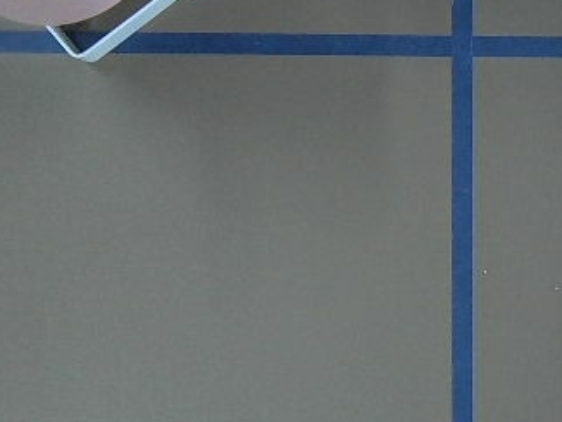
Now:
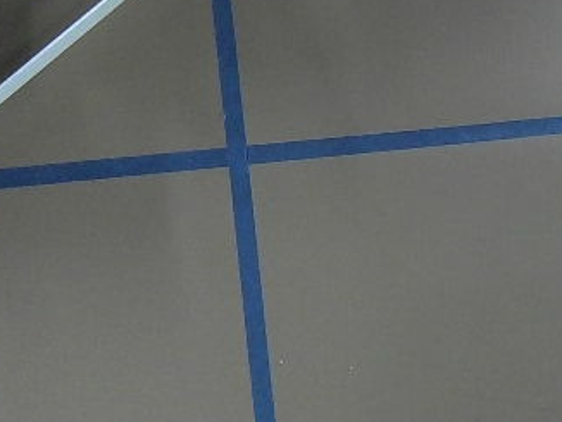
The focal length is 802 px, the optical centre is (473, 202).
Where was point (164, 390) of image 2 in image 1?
[364, 284]
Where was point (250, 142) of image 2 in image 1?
[477, 32]
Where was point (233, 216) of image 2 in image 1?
[451, 110]
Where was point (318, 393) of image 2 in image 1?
[518, 309]
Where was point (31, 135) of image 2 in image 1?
[254, 0]
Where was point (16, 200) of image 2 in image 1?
[234, 68]
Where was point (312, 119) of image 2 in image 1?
[545, 14]
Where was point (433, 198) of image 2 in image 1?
out of view
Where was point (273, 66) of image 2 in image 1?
out of view
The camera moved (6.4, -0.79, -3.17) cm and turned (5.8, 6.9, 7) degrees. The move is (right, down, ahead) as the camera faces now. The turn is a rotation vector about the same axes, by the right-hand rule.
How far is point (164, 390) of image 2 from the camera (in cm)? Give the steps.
In image 1: (364, 284)
Lens distortion: small
With the camera's turn undone = (364, 284) rotated by (-5.8, -6.9, -7) degrees = (277, 389)
Shift in x = 277 - 164 = 113 px
Pixels from centre = 277 - 473 = -196 px
Depth = (focal length · move right - pixels from centre · move ahead) / shift = (802 · 6.4 - (-196) · (-3.17)) / 113 = (5132.8 - 621.32) / 113 = 4511.48 / 113 = 39.9 cm
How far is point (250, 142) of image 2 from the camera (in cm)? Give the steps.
In image 1: (477, 32)
Lens distortion: small
With the camera's turn undone = (477, 32) rotated by (-5.8, -6.9, -7) degrees = (365, 121)
Shift in x = 365 - 250 = 115 px
Pixels from centre = 365 - 473 = -108 px
Depth = (focal length · move right - pixels from centre · move ahead) / shift = (802 · 6.4 - (-108) · (-3.17)) / 115 = (5132.8 - 342.36) / 115 = 4790.44 / 115 = 41.7 cm
